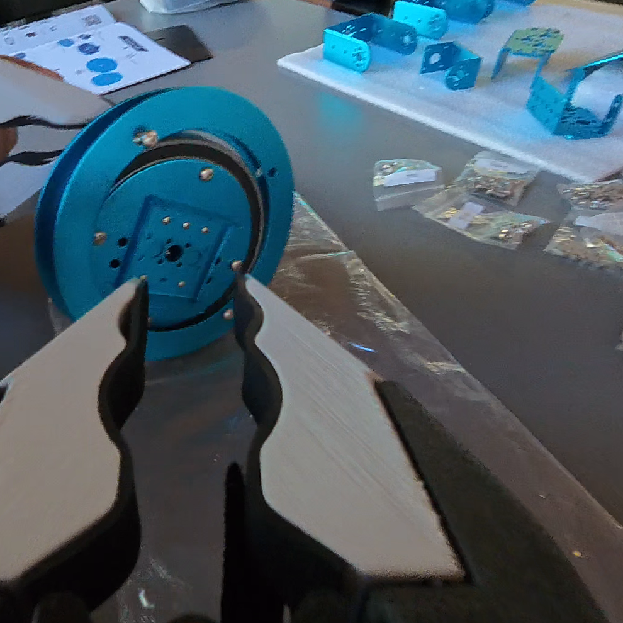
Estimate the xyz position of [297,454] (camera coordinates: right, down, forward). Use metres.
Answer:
(-0.003, 0.023, 0.080)

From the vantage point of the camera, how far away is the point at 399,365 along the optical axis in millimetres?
251

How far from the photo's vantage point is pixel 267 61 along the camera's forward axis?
530 mm

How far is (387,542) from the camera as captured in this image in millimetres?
69

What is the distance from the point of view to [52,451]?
71 millimetres

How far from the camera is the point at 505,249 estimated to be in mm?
316

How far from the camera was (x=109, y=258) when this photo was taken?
6.94 inches

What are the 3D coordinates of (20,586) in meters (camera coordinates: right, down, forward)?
(-0.035, 0.034, 0.054)

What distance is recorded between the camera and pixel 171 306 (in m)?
0.205

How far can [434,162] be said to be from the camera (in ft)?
1.262

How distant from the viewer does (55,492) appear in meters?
0.065
